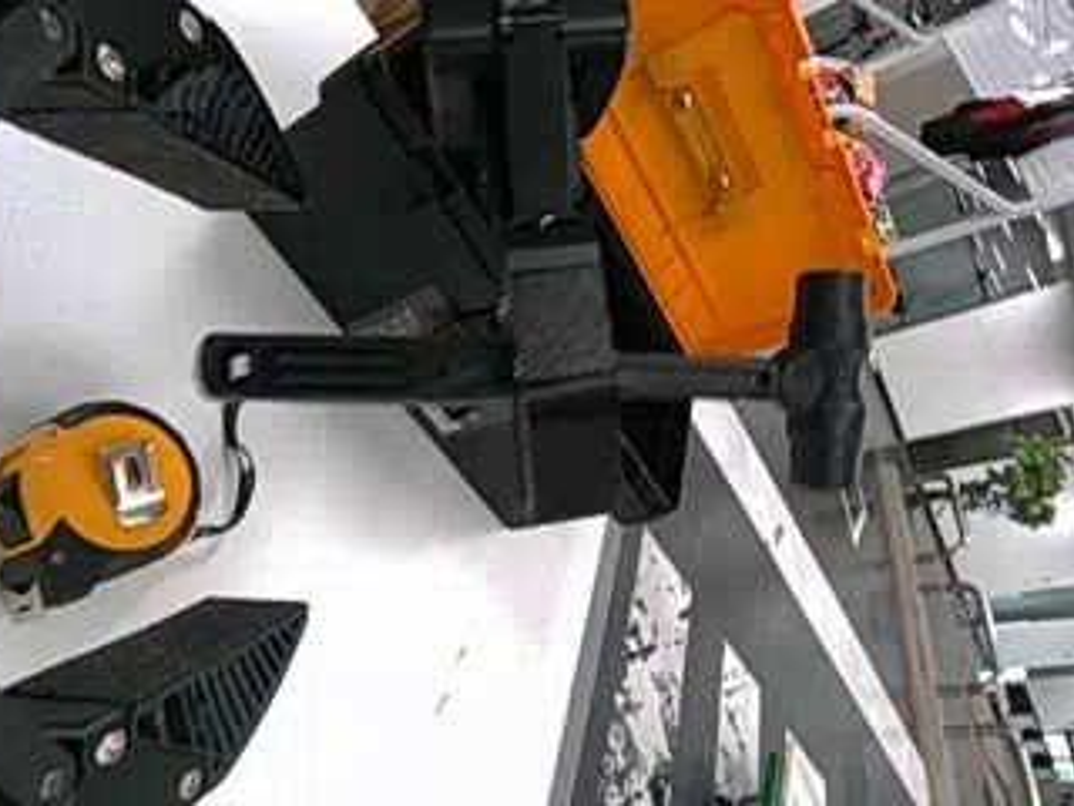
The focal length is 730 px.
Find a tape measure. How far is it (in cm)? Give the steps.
Position in the image: (92, 485)
Endpoints: (78, 407), (149, 563)
Size in the image = sqrt((149 - 78)**2 + (563 - 407)**2) = 171 px
Physical size ~ 7.1 cm
Distance = focal length * physical size / size in the image = 730 * 7.1 / 171 = 30.3 cm
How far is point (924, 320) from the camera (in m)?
9.315
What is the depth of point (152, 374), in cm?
36.9
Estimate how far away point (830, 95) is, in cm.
134.6
